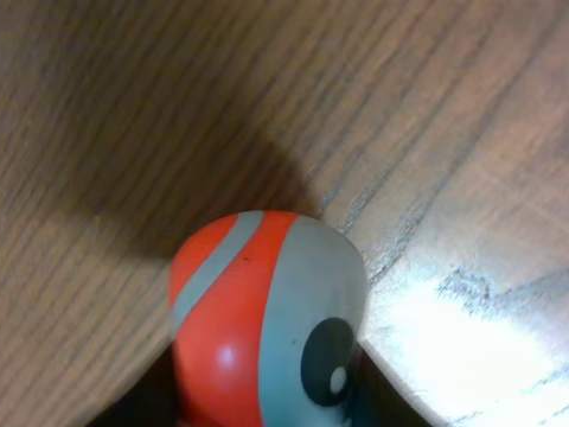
<question>Quick check: how far is the surface at (548,338) from the surface at (417,269)?
a: 4.8 cm
b: 13.5 cm
c: 8.1 cm
d: 2.9 cm</question>
<answer>a</answer>
<question>Depth of the surface at (419,300) from the viewer?
a: 6.5 cm
b: 1.9 cm
c: 3.5 cm
d: 12.2 cm</question>
<answer>d</answer>
<question>Estimate the camera's range to the surface at (65,237).
a: 22.8 cm
b: 6.2 cm
c: 11.9 cm</question>
<answer>c</answer>
<question>Please tell me the depth of the surface at (415,157) as seen from the camera.
a: 5.3 cm
b: 11.2 cm</question>
<answer>b</answer>
<question>Which is at a greater distance from the camera, the surface at (229,49) or the surface at (548,338)?
a: the surface at (229,49)
b: the surface at (548,338)</question>
<answer>b</answer>
<question>Camera distance of the surface at (417,269)?
a: 12.0 cm
b: 25.1 cm</question>
<answer>a</answer>
<question>What's the 3D distance the surface at (419,300) to the surface at (415,157)?
a: 2.2 cm
b: 9.1 cm
c: 4.5 cm
d: 18.6 cm</question>
<answer>c</answer>
